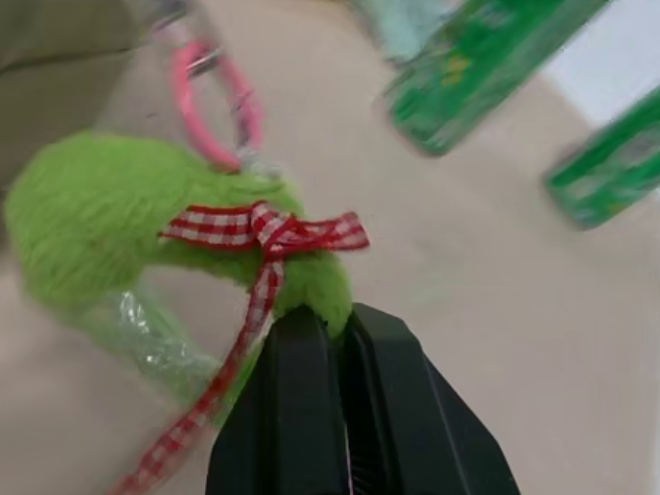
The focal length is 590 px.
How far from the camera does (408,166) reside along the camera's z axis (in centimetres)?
37.3

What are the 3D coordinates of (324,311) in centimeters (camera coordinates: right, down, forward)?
(-0.1, 1.0, 8.9)

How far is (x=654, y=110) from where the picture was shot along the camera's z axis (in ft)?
1.27

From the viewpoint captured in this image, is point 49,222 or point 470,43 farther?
point 470,43

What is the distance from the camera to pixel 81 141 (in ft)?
0.35

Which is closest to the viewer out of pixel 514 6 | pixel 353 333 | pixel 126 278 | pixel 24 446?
pixel 353 333

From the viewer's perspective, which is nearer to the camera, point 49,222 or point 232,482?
point 232,482

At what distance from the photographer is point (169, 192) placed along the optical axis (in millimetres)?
97

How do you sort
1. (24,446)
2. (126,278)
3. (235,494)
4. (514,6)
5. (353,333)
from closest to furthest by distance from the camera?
(235,494) < (353,333) < (126,278) < (24,446) < (514,6)

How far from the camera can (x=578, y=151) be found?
423 mm

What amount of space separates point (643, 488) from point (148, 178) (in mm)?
310

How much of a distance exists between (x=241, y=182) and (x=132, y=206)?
0.02 meters

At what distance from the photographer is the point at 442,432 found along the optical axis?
6.7 cm

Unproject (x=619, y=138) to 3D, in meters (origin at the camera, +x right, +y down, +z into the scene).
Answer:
(0.189, -0.071, 0.400)

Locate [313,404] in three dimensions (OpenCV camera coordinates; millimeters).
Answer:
(-2, 18, 67)

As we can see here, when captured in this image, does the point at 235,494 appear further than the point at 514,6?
No

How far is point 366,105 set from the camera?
382mm

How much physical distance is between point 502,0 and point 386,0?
14.2 centimetres

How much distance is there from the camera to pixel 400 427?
66mm

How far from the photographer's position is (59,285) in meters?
0.10

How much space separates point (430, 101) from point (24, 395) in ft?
0.90

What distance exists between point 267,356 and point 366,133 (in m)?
0.30

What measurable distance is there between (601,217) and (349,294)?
39.8 cm
